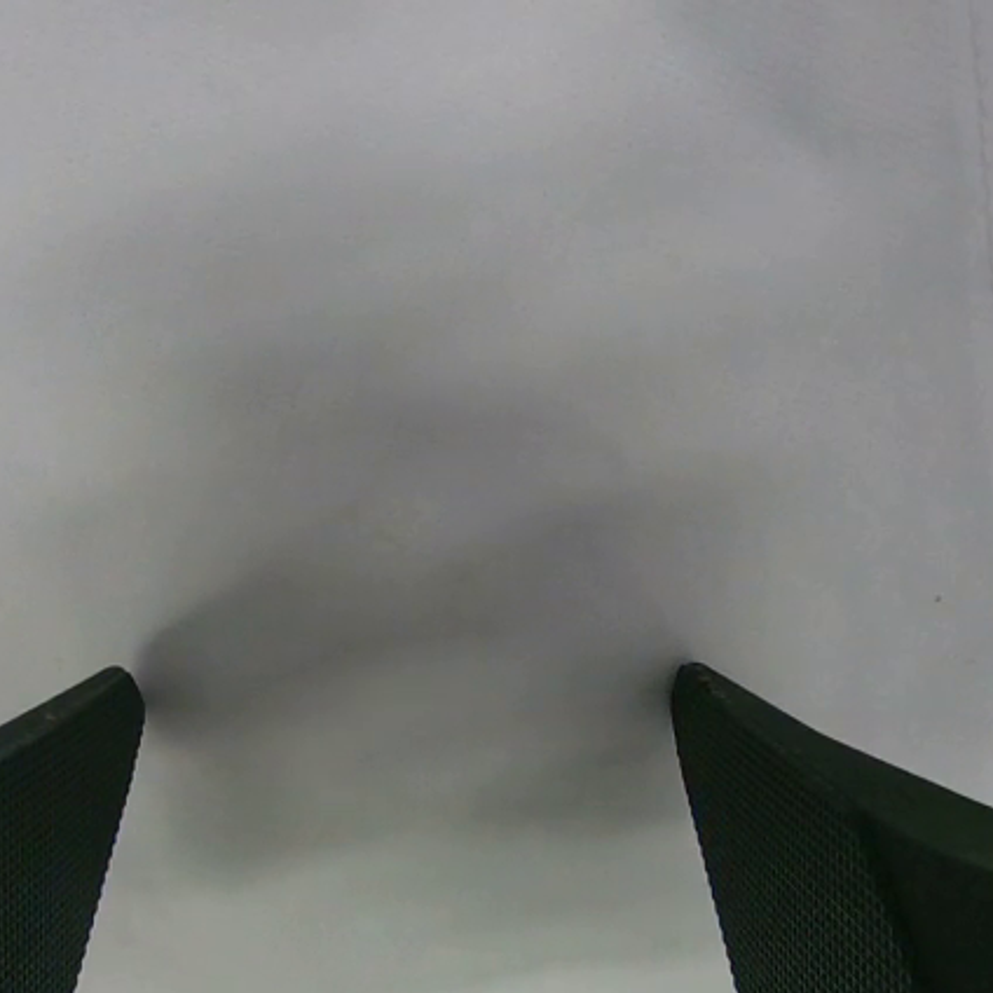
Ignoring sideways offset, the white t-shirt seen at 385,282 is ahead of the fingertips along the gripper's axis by 0.04 meters.
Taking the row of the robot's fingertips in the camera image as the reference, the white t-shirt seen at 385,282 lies above it.
